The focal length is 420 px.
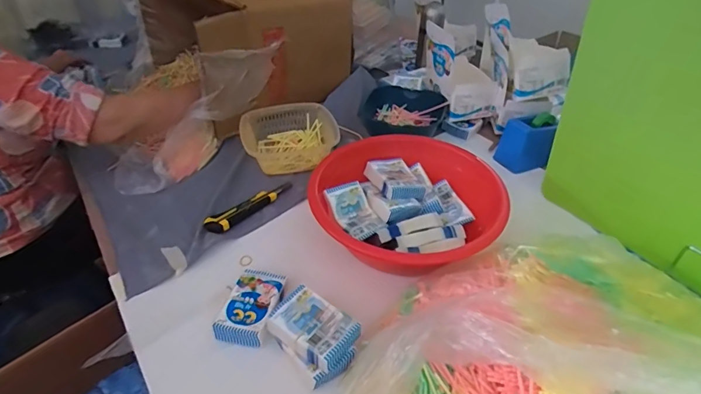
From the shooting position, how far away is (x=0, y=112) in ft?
2.257

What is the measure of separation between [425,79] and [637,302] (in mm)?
688

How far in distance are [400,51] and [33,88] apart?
92.9 centimetres

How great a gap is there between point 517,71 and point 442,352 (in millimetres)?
639

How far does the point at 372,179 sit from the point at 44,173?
652mm

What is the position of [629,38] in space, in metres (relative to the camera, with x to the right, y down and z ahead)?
(0.383, -0.217, 0.575)

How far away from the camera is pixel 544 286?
0.482 metres

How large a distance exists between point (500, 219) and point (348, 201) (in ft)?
0.776

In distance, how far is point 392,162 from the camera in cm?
76.8

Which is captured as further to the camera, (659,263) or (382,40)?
(382,40)

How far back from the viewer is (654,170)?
2.060 ft

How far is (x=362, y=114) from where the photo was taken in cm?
96.4

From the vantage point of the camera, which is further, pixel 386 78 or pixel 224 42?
pixel 386 78

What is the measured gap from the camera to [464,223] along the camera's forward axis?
0.692 m

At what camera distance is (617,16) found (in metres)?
0.568

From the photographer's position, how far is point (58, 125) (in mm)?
715

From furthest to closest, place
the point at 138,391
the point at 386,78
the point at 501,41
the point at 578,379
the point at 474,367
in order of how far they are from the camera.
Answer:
the point at 386,78, the point at 501,41, the point at 138,391, the point at 474,367, the point at 578,379

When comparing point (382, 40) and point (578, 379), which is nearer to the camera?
point (578, 379)

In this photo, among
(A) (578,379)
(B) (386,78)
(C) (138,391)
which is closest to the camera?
(A) (578,379)

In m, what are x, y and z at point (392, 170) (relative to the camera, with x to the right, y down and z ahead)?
(0.077, -0.048, 0.756)

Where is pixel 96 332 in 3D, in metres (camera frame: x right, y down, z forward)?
(-0.405, 0.217, 0.669)

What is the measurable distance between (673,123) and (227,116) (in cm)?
78.1

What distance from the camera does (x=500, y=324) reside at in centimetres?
39.4
